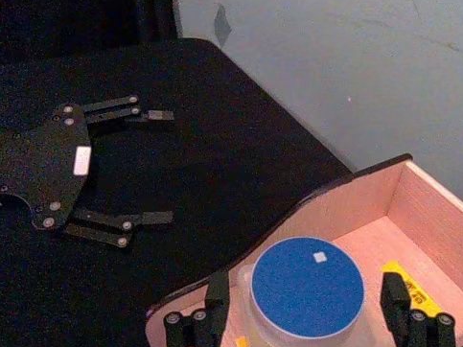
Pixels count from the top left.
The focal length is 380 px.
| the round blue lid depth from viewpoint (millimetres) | 155 |
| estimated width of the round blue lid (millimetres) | 46 |
